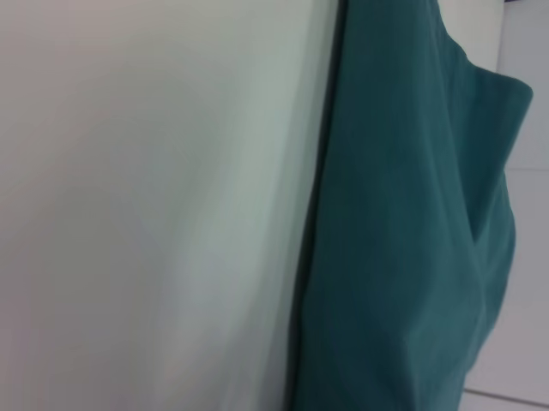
Can you tell me whether the spot at pixel (547, 269) or the spot at pixel (289, 21) is closer to the camera?
=> The spot at pixel (289, 21).
How long would a straight line from the spot at pixel (547, 269) to the shirt at (412, 215) be? Round it.
=> Approximately 0.69m.
Which has the larger distance to the camera, the spot at pixel (81, 124) or the spot at pixel (305, 134)?
=> The spot at pixel (305, 134).
The shirt at (412, 215) is how far from the camera? Round it.
=> Approximately 0.20m.
Find the depth of the spot at pixel (40, 187). Round it.
=> Approximately 0.09m.
Estimate the distance that separates the spot at pixel (394, 325) and the spot at pixel (190, 222). Round it.
=> Approximately 0.10m.
How far off is the spot at pixel (190, 222) from whoever took this picture? Round it.
=> Approximately 0.13m.
Find the real distance, not the image one, between the spot at pixel (40, 187) and the spot at pixel (289, 21). Round it.
=> Approximately 0.11m.
